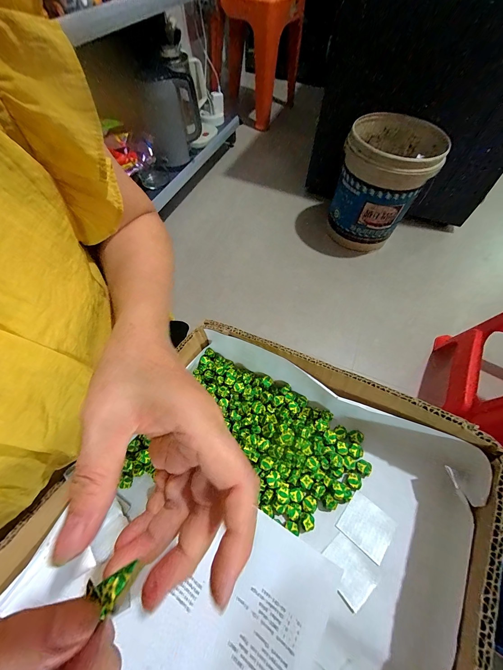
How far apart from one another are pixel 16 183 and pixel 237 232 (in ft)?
3.118

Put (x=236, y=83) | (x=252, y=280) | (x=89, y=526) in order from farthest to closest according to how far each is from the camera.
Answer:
(x=236, y=83)
(x=252, y=280)
(x=89, y=526)

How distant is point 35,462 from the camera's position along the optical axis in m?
0.165

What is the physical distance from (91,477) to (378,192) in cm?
87.8

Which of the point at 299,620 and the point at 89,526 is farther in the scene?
the point at 299,620

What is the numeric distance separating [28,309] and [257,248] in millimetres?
912

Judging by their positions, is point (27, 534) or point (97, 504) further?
point (27, 534)

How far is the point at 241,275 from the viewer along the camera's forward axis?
940mm

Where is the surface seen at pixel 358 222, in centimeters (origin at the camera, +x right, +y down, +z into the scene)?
(34.5, -36.3, 83.5)

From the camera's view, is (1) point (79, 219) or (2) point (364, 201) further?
(2) point (364, 201)

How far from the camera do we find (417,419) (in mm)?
205

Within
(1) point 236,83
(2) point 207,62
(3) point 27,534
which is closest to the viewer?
(3) point 27,534

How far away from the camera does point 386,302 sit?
0.846 metres

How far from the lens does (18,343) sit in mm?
137

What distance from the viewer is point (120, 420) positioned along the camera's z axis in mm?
128

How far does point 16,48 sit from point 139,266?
0.431 ft

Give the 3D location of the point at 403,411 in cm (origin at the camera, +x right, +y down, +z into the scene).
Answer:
(12.4, 6.3, 21.1)

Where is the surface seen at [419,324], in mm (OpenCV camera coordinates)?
(518, -31, 796)

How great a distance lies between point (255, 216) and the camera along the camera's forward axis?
1064 mm

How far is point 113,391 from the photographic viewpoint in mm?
132

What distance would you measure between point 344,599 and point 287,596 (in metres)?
0.040

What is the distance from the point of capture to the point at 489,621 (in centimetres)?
13.7

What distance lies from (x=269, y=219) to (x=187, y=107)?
1.488ft
